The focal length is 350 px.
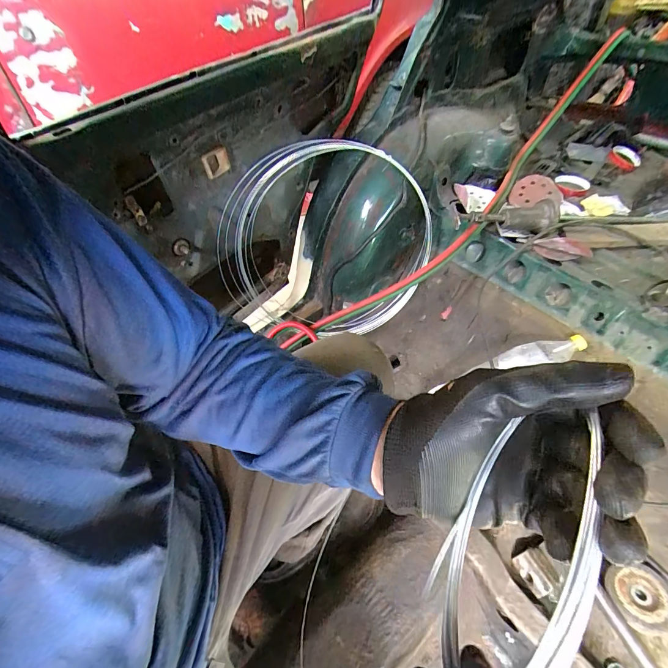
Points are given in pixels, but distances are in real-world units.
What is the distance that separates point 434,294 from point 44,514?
0.871 m

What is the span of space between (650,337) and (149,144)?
95.7 centimetres

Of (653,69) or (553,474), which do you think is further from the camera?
(653,69)

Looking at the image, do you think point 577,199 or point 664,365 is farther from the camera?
point 577,199

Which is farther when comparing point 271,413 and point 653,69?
point 653,69

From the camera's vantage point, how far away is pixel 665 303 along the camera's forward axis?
2.028ft

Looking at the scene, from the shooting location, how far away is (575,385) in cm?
17.8

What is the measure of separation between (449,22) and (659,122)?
0.855 meters

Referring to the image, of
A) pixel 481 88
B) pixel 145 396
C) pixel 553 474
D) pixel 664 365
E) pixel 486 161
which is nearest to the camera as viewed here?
pixel 553 474

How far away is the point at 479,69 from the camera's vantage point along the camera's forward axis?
2.877 ft

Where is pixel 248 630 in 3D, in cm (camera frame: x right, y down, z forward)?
(-16.2, 55.9, 65.7)

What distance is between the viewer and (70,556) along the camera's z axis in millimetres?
203

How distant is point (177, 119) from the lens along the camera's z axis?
2.018 ft

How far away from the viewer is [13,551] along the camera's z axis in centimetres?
18.4

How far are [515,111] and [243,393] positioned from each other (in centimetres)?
122.8

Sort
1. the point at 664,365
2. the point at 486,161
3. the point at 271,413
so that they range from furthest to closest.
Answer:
1. the point at 486,161
2. the point at 664,365
3. the point at 271,413

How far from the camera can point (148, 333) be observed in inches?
11.28

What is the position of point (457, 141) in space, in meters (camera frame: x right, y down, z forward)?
(0.283, -0.441, 0.799)

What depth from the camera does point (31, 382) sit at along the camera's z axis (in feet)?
0.653

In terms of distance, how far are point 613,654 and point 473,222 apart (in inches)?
31.02

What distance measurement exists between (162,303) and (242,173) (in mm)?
587

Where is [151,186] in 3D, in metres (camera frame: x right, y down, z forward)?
(-0.335, -0.271, 0.640)

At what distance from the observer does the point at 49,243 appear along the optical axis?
0.723 feet
